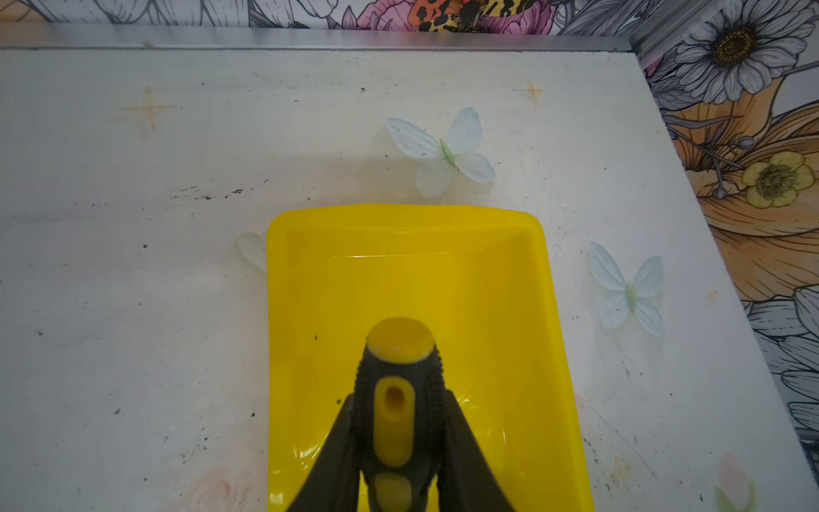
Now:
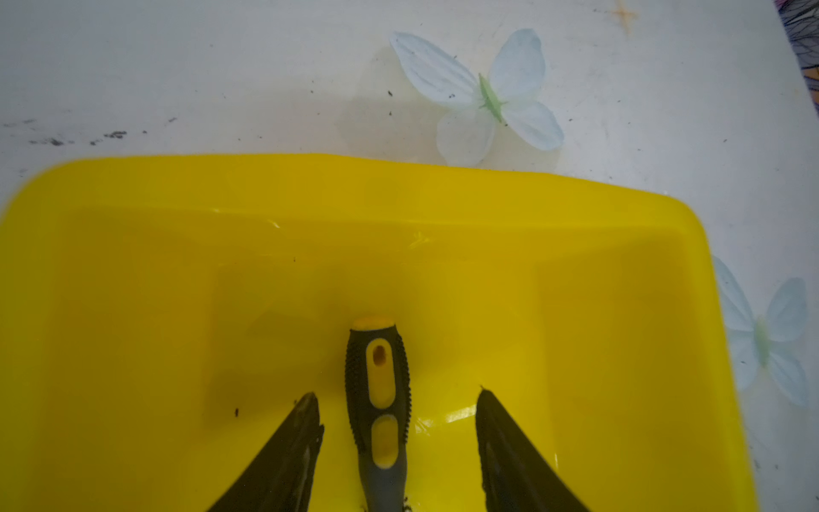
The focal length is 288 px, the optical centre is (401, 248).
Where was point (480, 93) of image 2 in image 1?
[441, 151]
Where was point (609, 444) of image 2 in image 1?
[516, 345]
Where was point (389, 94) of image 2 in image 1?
[385, 156]
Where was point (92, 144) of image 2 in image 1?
[226, 197]
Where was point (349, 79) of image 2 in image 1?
[362, 149]
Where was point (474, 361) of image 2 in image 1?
[443, 310]
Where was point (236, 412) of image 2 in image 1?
[313, 337]
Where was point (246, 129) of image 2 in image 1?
[306, 183]
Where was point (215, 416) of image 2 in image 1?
[303, 339]
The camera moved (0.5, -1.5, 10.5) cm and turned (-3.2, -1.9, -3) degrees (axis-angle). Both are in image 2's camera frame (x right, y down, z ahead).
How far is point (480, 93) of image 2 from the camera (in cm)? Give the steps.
Same point in image 1: (441, 151)
Lens distortion: small, but non-square pixels can throw off triangulation
Depth ≈ 18.0 cm
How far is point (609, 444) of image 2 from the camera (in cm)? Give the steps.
Same point in image 1: (516, 345)
Lens distortion: small, but non-square pixels can throw off triangulation
Depth ≈ 12.5 cm
